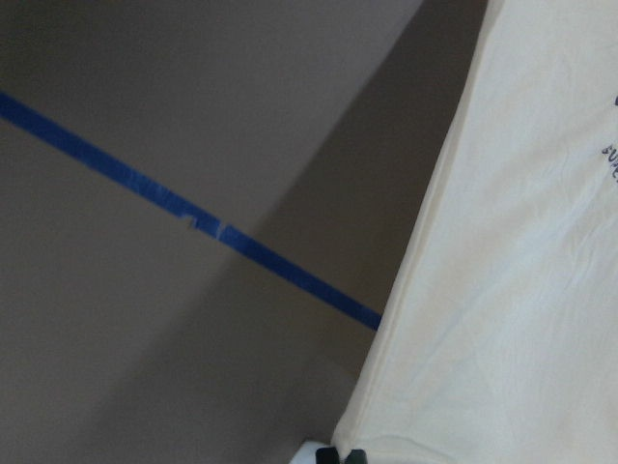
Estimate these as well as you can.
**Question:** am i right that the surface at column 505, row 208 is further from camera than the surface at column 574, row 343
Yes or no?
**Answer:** No.

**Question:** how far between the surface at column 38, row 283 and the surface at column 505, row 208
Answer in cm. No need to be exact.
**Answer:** 23cm.

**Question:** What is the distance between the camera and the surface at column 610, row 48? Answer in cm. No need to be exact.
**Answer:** 28cm.

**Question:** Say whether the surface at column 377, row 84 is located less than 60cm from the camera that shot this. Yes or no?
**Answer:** Yes.

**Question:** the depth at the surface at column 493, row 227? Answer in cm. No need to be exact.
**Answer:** 23cm.

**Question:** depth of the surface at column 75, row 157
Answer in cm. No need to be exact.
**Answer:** 21cm.

